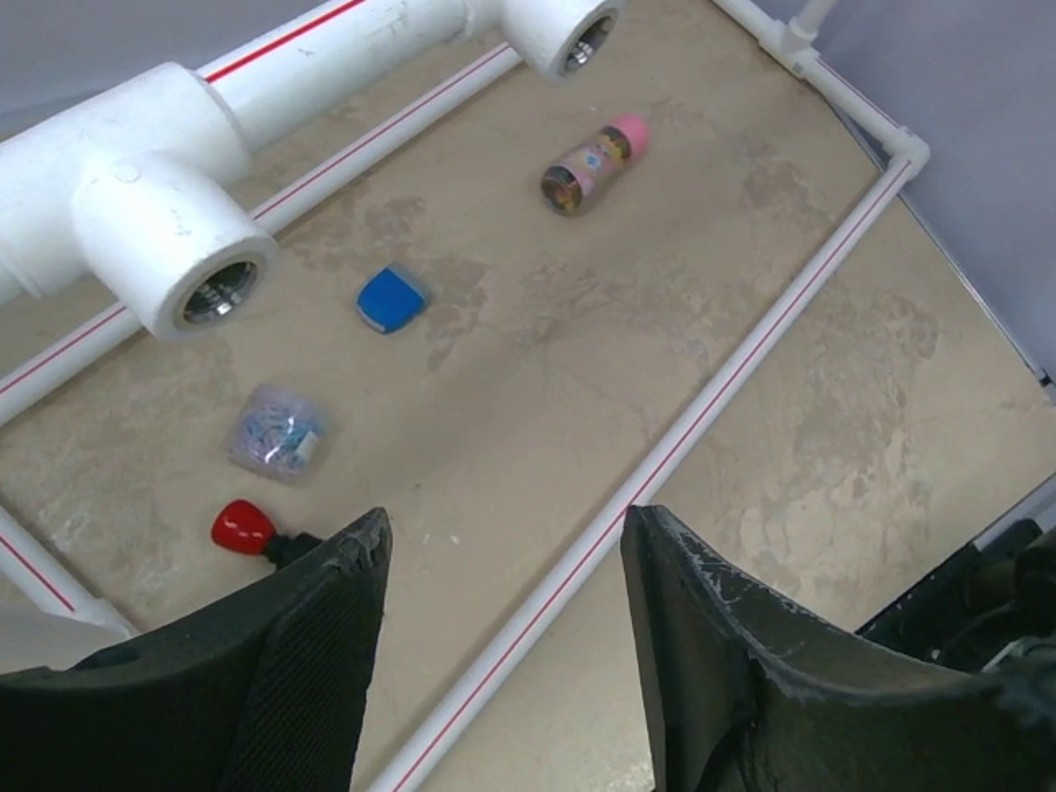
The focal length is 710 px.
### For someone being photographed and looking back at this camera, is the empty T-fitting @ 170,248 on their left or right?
right

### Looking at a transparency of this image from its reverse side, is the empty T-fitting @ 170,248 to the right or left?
right

